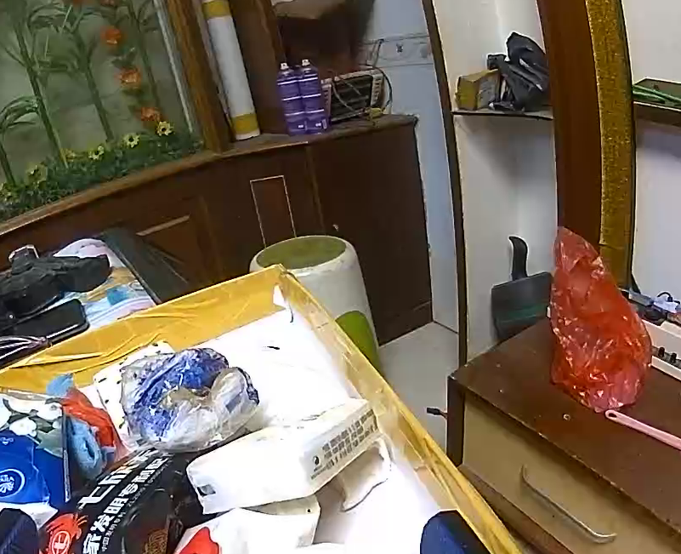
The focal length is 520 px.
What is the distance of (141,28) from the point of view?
1366mm

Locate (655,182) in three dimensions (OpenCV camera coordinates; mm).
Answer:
(679, -226, 962)

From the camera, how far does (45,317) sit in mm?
468

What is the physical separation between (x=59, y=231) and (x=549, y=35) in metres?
1.297

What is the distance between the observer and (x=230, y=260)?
1586mm

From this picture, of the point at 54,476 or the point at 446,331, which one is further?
the point at 446,331

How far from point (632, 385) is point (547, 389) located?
0.174m

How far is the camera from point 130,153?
1400 millimetres

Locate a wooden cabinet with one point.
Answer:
(661, 547)

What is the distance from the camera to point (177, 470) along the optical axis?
6.88 inches

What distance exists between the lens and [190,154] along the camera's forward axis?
58.61 inches

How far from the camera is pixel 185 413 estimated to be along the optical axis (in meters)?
0.184

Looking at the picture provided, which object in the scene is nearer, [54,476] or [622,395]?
[54,476]

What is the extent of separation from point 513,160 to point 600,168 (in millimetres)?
309

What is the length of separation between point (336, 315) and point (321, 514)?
106.5cm

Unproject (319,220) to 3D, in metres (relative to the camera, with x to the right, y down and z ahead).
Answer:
(-0.060, -0.167, 1.557)

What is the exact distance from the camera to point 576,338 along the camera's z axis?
2.915ft

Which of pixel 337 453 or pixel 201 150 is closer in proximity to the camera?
pixel 337 453

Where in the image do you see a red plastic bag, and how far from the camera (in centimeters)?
(598, 333), 88.2 centimeters
